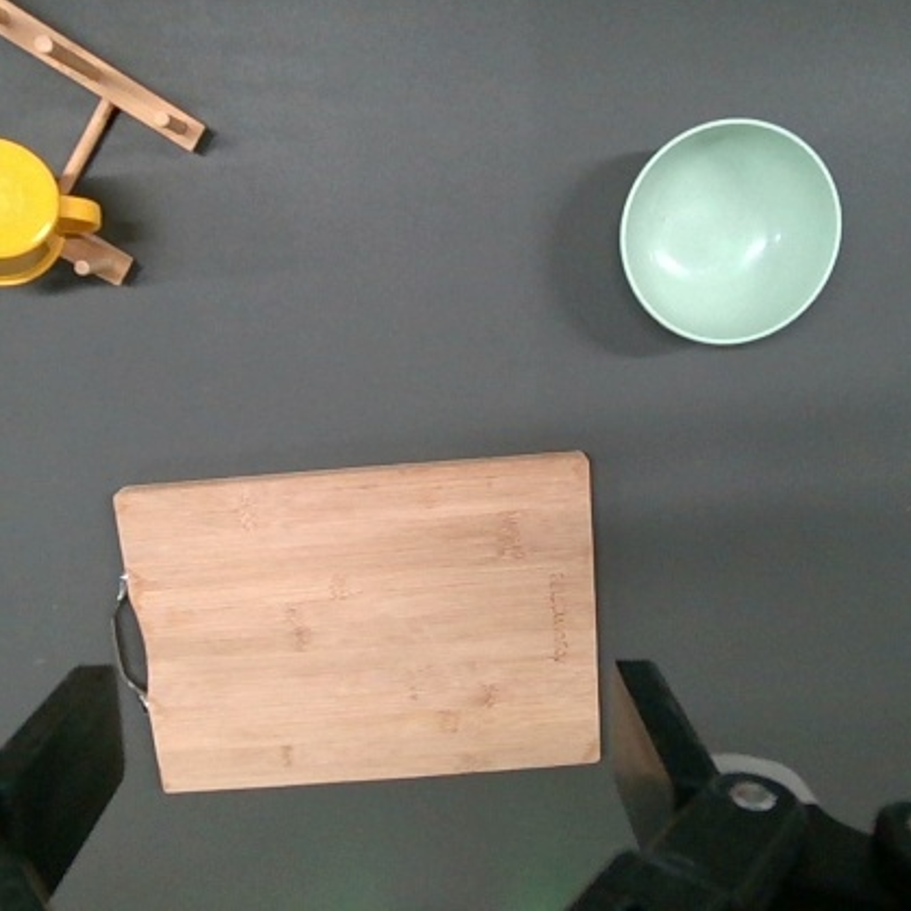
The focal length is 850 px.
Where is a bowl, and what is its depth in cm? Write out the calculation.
Location: (731, 214)
Edges: (730, 120), (730, 344)
Apparent span = 344 − 120 = 224 px
Actual span ≈ 13.9 cm
Depth = focal length × actual span / apparent span = 850 × 13.9 / 224 = 52.7 cm
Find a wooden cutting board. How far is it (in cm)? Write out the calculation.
Location: (351, 622)
Edges: (145, 640), (594, 607)
Apparent span = √((594 − 145)² + (640 − 607)²) = 450 px
Actual span ≈ 32.6 cm
Depth = focal length × actual span / apparent span = 850 × 32.6 / 450 = 61.6 cm
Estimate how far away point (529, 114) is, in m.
0.551
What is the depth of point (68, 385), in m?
0.586
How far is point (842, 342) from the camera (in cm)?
58.0
